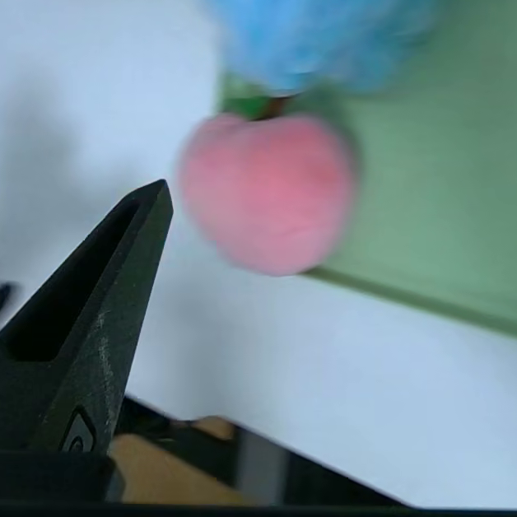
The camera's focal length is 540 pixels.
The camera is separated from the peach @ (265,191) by 30.4 cm.
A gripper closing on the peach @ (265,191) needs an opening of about 10.5 cm.
